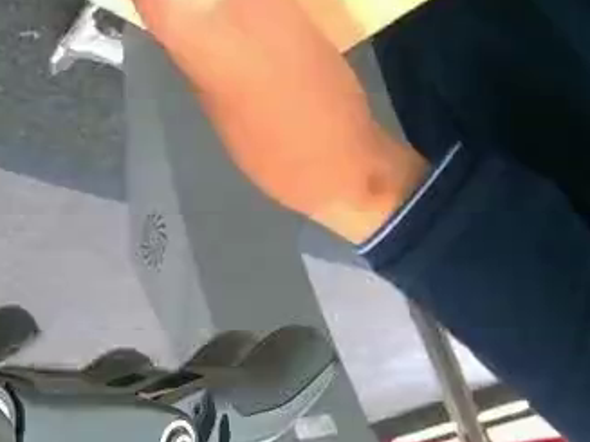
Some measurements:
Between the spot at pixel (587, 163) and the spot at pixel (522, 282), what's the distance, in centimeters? 12.5
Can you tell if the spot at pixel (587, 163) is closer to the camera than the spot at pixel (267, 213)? Yes.
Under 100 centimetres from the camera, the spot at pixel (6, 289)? No.
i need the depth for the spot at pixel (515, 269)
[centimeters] 44.8
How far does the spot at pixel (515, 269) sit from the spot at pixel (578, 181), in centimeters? 11.8
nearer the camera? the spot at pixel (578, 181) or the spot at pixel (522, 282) spot at pixel (522, 282)
